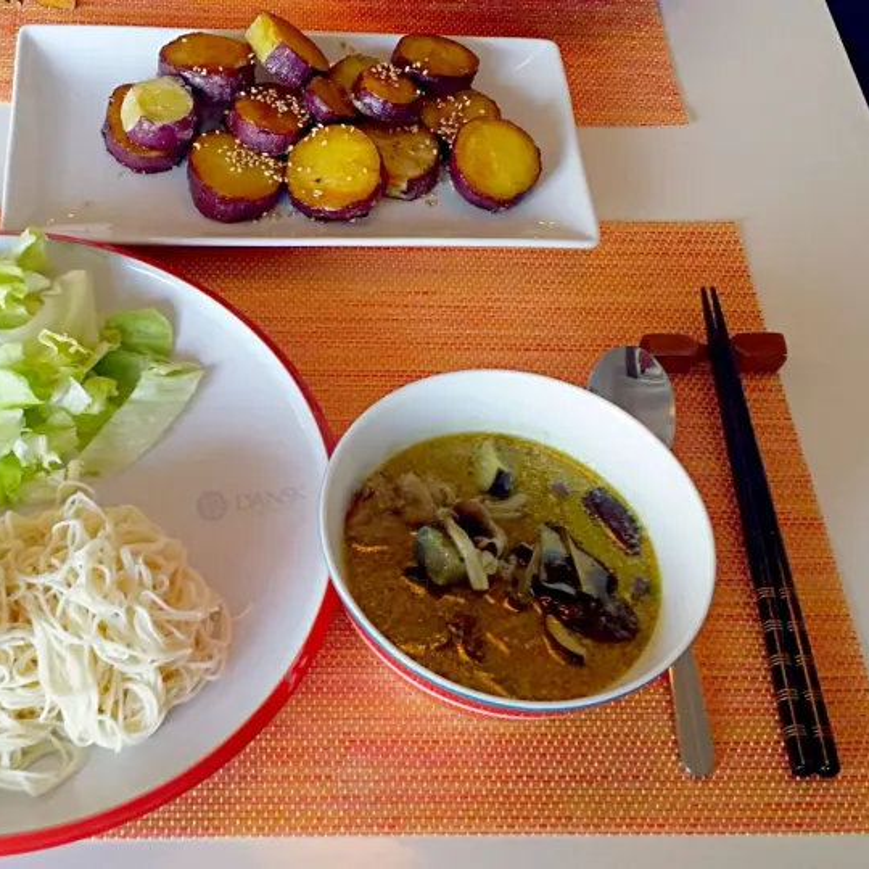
1. Is the orange woven placemat @ (448, 750) or the white rectangular plate @ (163, 203) the nearer one?
orange woven placemat
2. Please give distance of the white rectangular plate @ (163, 203) from the black chopstick @ (770, 565). Measure in cm.
32.9
3. Looking at this picture, how long is the white rectangular plate @ (163, 203)? Measure in cm.
28.7
4. How far from the camera would you say the black chopstick @ (770, 565) is? Measure in cm.
56.1
